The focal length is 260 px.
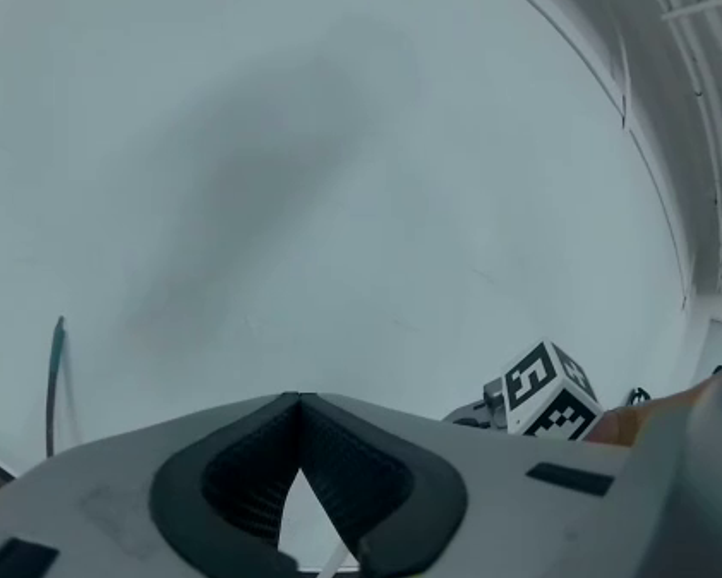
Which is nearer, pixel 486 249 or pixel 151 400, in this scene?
pixel 151 400

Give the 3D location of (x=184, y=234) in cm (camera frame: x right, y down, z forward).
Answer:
(-28.7, -9.0, 35.3)

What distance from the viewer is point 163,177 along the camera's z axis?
12.60 inches

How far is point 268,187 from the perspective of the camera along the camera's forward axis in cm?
38.9

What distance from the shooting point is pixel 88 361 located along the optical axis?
1.054ft

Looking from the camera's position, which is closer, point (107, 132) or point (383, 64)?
point (107, 132)

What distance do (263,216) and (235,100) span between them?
0.21 m

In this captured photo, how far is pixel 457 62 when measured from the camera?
47.2cm

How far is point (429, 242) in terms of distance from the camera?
0.52 meters

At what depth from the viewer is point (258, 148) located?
1.211 ft

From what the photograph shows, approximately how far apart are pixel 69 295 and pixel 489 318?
35.18 inches

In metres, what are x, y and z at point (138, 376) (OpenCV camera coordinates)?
(-0.411, 0.181, 0.366)

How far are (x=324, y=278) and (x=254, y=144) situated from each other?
0.863ft

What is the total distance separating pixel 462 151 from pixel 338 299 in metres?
0.40

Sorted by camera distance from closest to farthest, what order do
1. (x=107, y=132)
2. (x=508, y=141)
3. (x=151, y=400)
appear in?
1. (x=107, y=132)
2. (x=151, y=400)
3. (x=508, y=141)

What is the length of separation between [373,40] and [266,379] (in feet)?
2.31

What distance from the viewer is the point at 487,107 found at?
0.52 metres

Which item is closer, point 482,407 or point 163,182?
point 482,407

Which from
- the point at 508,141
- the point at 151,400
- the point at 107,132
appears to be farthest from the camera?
the point at 508,141

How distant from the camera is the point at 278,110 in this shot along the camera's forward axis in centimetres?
36.7

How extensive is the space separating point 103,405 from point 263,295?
43.0 cm

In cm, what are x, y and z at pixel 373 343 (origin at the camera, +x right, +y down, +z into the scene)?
(2.5, 10.8, 51.7)

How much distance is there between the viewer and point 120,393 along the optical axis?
358 mm
